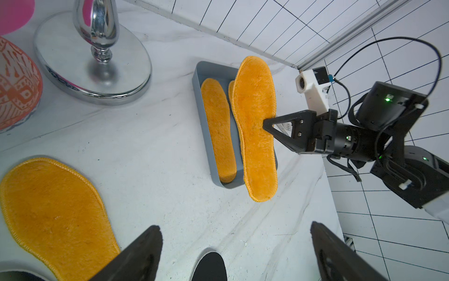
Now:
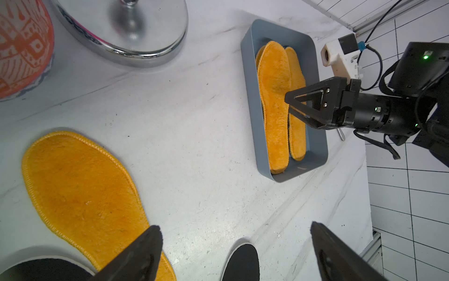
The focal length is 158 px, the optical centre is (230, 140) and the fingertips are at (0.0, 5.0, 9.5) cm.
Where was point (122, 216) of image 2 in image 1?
[88, 229]
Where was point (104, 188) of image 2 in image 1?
[73, 204]
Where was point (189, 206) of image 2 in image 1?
[154, 219]
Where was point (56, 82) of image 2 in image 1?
[38, 119]
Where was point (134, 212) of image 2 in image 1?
[100, 224]
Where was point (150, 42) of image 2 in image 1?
[120, 86]
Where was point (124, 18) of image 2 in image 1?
[99, 70]
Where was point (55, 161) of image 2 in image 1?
[30, 182]
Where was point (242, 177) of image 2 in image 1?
[205, 190]
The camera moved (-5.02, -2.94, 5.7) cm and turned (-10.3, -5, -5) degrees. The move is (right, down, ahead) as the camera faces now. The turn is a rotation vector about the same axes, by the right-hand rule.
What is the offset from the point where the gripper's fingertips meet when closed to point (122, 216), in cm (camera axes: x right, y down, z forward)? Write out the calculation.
In image 1: (88, 229)
Lens distortion: small
Without the rotation = (88, 229) rotated by (10.3, 5, 5) degrees = (115, 180)
Shift in y = 180 - 216 = -36 px
Pixels from centre = 180 - 140 = 40 px
Depth = (focal length × move down - pixels from centre × move ahead) / shift = (158 × (-2.94) - 40 × 5.7) / (-36) = (-464.52 - 228) / (-36) = -692.52 / (-36) = 19.2 cm
Right of the camera ≈ -13.2 cm
Down from the camera ≈ 8.7 cm
Offset = (right, down, depth) - fingertips = (-13.2, 8.7, 19.2) - (0.0, 5.0, 9.5) = (-13.2, 3.7, 9.7) cm
Would the fingertips close on that exact spot? no
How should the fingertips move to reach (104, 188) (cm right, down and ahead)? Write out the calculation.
In image 1: (73, 204)
Lens distortion: small
Without the rotation = (73, 204) rotated by (10.3, 5, 5) degrees = (101, 158)
Shift in y = 158 - 188 = -30 px
Pixels from centre = 158 - 140 = 18 px
Depth = (focal length × move down - pixels from centre × move ahead) / shift = (158 × (-2.94) - 18 × 5.7) / (-30) = (-464.52 - 102.6) / (-30) = -567.12 / (-30) = 18.9 cm
Right of the camera ≈ -15.1 cm
Down from the camera ≈ 5.3 cm
Offset = (right, down, depth) - fingertips = (-15.1, 5.3, 18.9) - (0.0, 5.0, 9.5) = (-15.1, 0.3, 9.4) cm
Would the fingertips close on that exact spot? no
